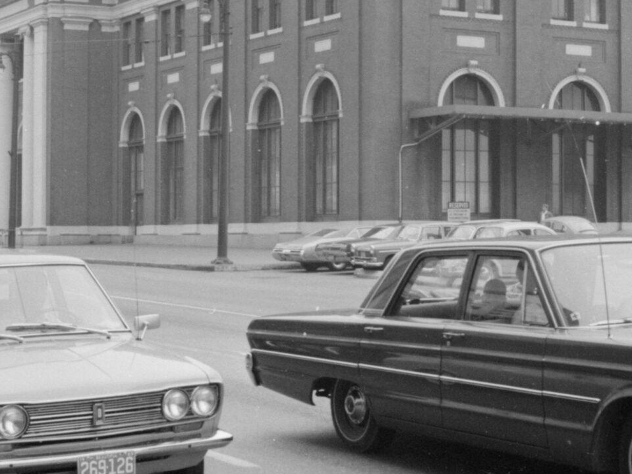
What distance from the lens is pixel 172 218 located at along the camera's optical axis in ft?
204

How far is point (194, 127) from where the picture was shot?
197ft

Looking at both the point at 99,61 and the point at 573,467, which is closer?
the point at 573,467

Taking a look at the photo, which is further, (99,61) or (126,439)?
(99,61)

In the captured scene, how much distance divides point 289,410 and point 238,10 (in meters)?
45.9

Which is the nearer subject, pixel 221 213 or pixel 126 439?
pixel 126 439

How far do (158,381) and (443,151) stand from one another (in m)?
43.3

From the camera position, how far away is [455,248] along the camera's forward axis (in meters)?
9.28

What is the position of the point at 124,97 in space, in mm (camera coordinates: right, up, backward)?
(-8777, 6402, -66485)

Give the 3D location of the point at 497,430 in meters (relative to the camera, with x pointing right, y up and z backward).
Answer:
(1.06, -1.12, -8.46)

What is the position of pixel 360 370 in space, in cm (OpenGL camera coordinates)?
(30, -89, -976)

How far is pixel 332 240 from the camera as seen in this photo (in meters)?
42.5

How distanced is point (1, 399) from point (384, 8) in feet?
141

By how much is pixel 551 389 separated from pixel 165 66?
55.5 m

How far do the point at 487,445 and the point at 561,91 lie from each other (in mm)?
45235

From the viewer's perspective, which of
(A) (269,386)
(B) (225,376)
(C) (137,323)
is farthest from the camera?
(B) (225,376)

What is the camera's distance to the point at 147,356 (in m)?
8.05

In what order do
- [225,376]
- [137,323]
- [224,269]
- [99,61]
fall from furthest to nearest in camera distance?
[99,61], [224,269], [225,376], [137,323]

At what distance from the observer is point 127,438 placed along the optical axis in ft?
24.3

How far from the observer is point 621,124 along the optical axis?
174 feet

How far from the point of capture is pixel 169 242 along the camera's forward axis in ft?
201

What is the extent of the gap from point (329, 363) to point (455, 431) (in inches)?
59.7

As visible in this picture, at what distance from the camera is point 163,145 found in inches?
2480
